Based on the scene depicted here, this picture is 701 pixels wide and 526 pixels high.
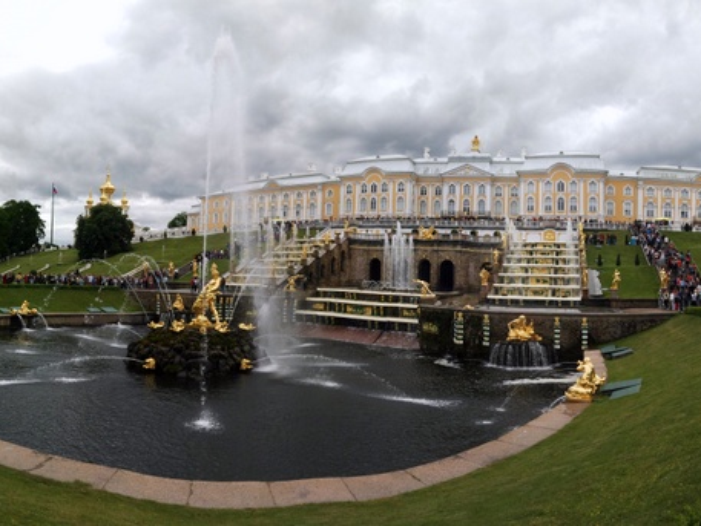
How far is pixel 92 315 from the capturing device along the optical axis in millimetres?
36610

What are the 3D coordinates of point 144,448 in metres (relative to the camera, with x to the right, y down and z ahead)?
(-4.02, 3.70, 12.68)

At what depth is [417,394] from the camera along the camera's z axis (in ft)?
56.8

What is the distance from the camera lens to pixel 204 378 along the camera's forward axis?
19849 millimetres

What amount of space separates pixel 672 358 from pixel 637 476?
11.4 m

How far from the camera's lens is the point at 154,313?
132 feet

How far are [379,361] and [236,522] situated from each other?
15322 millimetres

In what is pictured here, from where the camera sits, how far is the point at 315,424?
46.9 ft

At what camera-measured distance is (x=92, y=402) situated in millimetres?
16407

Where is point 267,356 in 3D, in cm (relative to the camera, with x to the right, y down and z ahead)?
(-309, 360, 2384)

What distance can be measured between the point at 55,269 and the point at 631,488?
67800 millimetres

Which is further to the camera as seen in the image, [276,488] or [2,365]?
[2,365]

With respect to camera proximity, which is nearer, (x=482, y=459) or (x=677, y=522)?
(x=677, y=522)

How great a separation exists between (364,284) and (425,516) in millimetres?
33578

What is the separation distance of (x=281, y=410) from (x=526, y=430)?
21.0 feet

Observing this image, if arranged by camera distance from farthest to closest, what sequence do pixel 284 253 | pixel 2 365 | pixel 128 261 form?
pixel 128 261 → pixel 284 253 → pixel 2 365

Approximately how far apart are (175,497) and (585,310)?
2131 cm

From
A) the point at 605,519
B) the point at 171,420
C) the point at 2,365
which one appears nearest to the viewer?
the point at 605,519

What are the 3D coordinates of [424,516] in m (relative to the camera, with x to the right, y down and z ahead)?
(0.99, 3.37, 7.97)

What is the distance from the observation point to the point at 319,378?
19.9m

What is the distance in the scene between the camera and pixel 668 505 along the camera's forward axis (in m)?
5.69

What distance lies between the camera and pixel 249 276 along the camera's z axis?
37943 mm

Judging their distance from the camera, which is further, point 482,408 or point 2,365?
point 2,365
